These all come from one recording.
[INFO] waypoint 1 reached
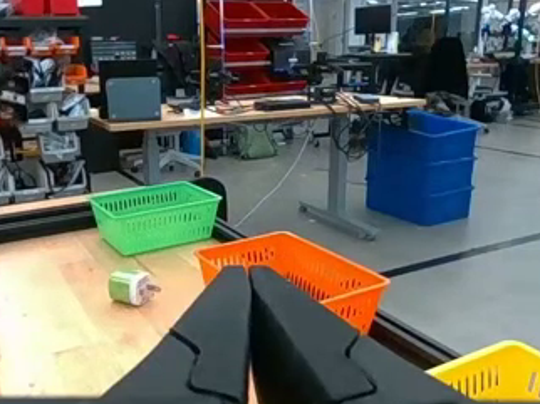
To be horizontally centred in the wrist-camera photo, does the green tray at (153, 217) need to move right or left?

Right.

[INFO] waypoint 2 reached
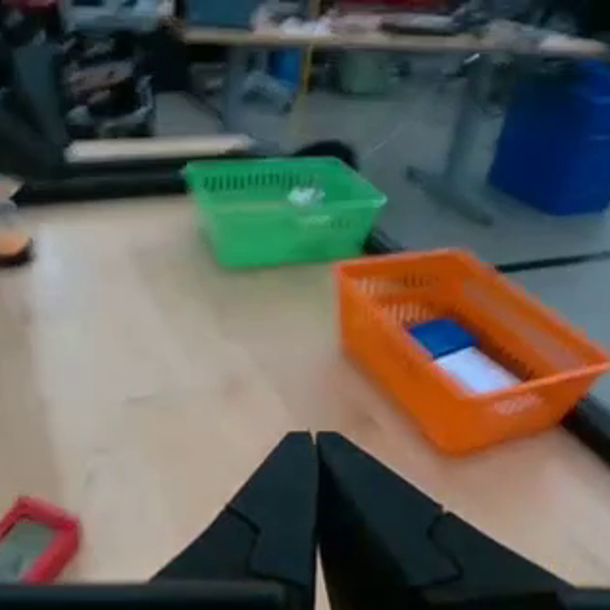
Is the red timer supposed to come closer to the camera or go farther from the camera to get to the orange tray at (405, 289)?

Farther.

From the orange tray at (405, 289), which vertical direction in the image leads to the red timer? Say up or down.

Down.

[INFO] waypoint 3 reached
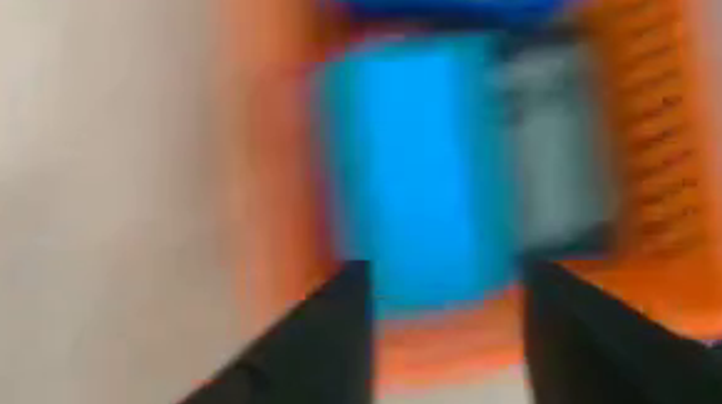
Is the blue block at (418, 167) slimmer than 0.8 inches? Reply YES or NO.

NO.

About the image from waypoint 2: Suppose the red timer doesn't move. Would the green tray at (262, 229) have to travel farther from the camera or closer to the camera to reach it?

Closer.

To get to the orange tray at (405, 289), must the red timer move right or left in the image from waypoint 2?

Right.

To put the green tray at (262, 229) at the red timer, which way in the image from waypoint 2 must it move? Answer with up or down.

Down.

